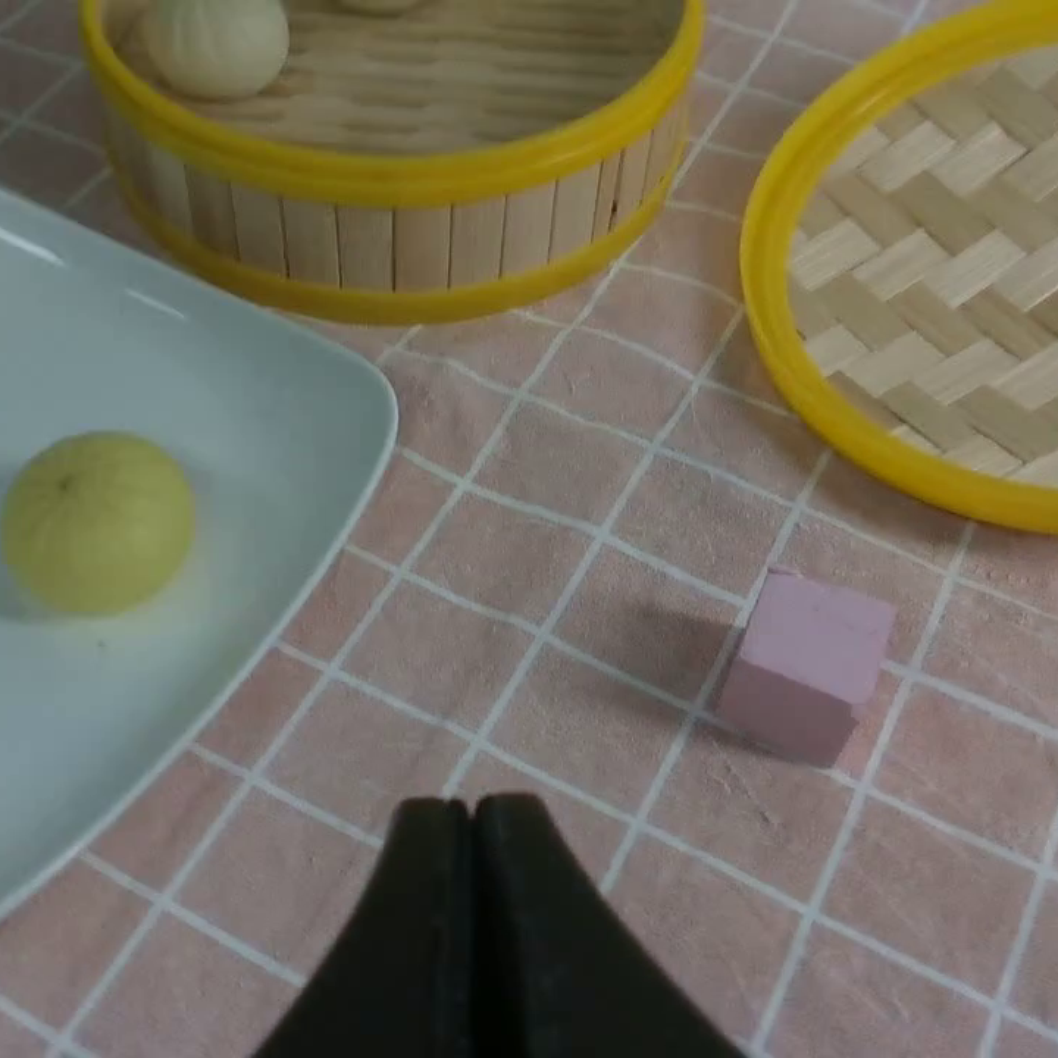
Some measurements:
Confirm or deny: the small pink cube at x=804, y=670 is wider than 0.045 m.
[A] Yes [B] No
B
